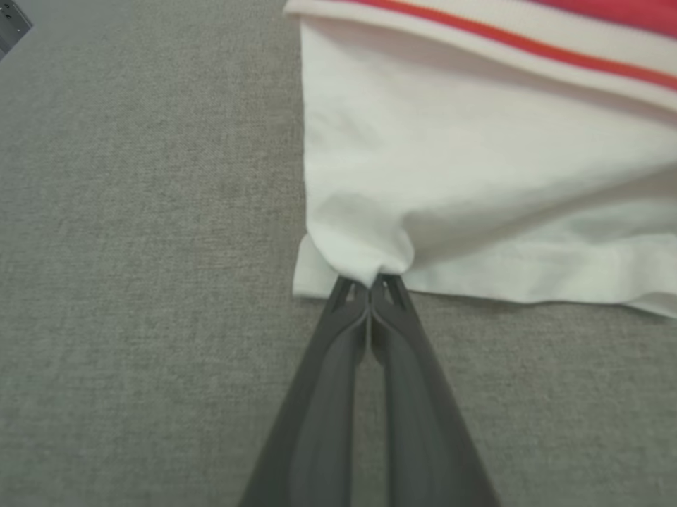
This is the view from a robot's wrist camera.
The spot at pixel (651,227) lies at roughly 9.6 cm from the camera.
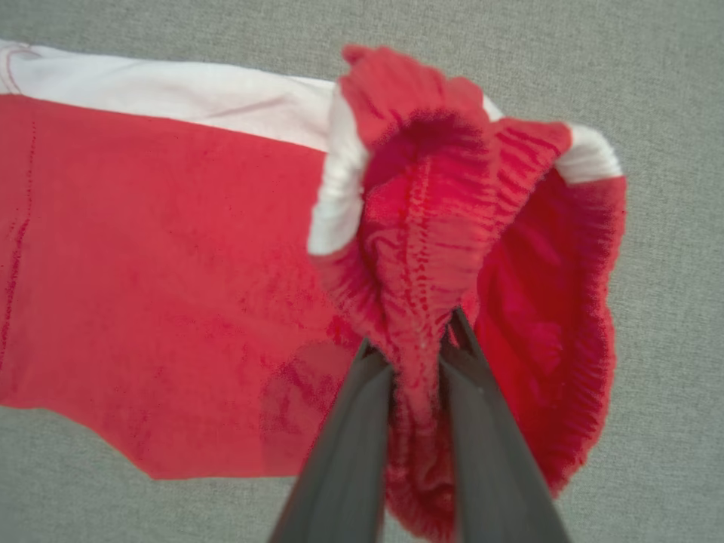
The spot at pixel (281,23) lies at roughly 18.0 cm from the camera.
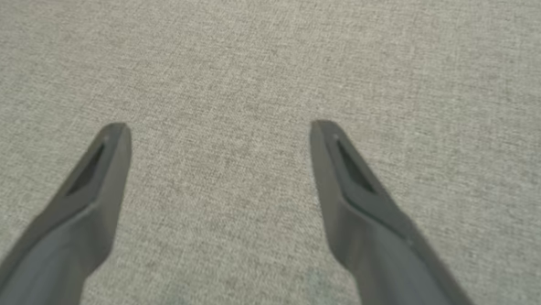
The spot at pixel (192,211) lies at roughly 16.8 cm from the camera.
